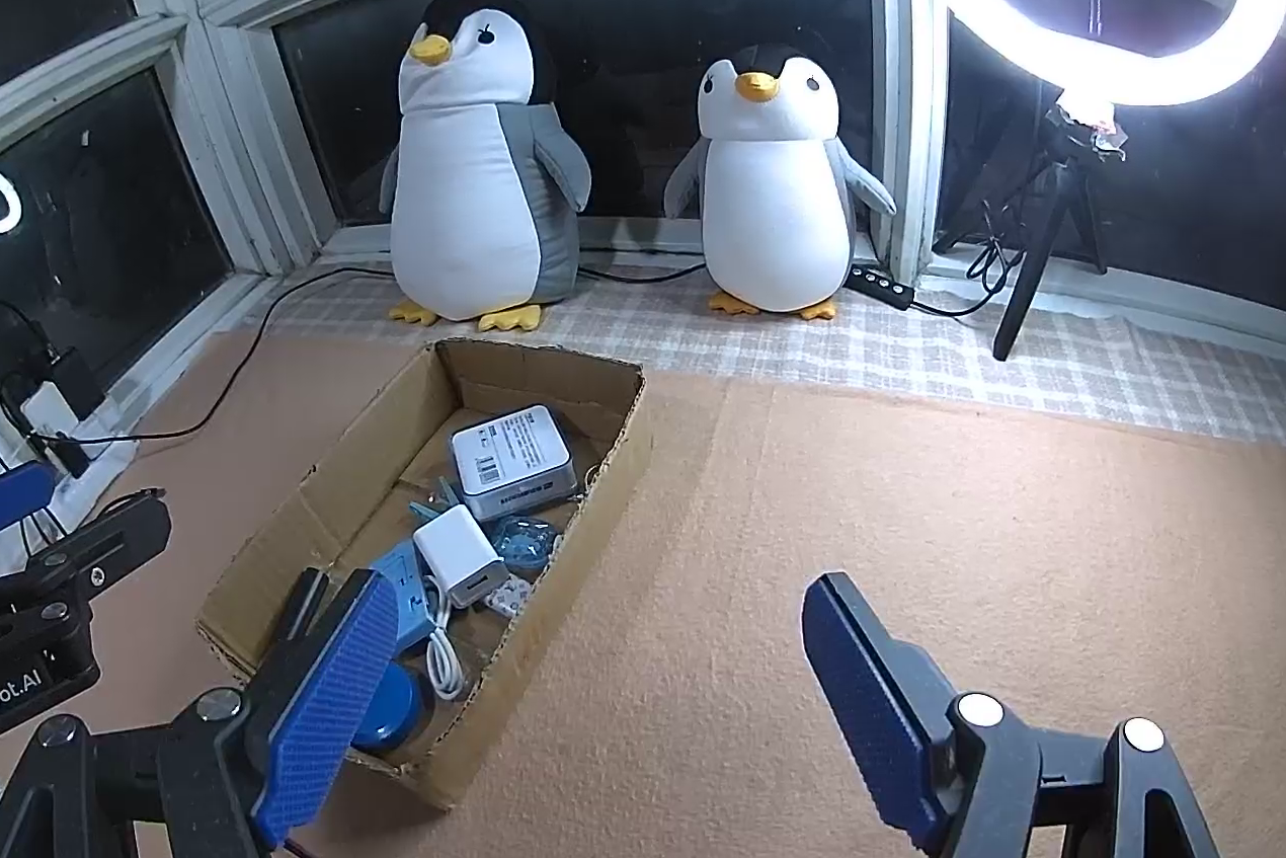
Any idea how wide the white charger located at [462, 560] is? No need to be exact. Somewhere near 4 cm.
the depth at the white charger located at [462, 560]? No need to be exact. Its depth is about 32 cm.
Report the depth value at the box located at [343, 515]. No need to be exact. Roughly 37 cm from the viewpoint.
